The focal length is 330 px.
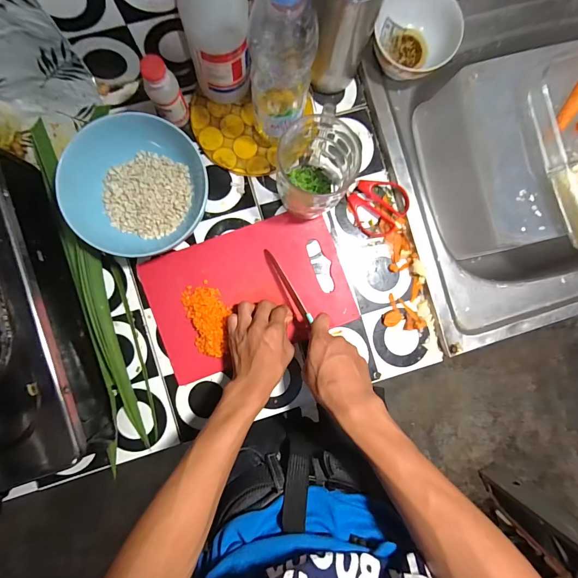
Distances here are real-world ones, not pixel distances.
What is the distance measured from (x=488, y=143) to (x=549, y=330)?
3.693 feet

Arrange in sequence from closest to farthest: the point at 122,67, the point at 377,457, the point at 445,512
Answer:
the point at 445,512 → the point at 377,457 → the point at 122,67

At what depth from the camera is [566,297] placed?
0.490 meters

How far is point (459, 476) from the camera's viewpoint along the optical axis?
1265mm

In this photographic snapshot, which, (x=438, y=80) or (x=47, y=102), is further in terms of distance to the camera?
(x=438, y=80)

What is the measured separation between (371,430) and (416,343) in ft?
0.671

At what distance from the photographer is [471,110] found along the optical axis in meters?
0.459

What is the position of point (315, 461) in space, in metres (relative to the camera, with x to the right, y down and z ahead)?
(0.030, 0.199, 0.383)

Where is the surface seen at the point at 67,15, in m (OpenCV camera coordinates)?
(-0.234, -0.290, 0.352)

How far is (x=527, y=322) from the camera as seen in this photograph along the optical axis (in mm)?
488

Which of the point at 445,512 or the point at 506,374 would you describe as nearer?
the point at 445,512

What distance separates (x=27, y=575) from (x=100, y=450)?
1.091 m

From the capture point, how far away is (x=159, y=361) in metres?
0.473

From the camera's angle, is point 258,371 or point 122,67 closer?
point 258,371

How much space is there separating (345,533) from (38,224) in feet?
1.603

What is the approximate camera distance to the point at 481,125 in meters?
0.460

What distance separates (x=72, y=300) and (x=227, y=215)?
0.229m

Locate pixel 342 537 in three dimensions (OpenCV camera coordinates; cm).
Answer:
(5.3, 24.7, 32.9)

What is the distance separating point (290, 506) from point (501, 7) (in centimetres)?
73.0

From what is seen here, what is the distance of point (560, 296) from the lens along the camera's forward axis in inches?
19.30

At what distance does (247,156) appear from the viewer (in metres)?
0.476

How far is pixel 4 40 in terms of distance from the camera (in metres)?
0.362

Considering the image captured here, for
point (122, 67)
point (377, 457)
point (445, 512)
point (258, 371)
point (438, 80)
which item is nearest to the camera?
point (445, 512)
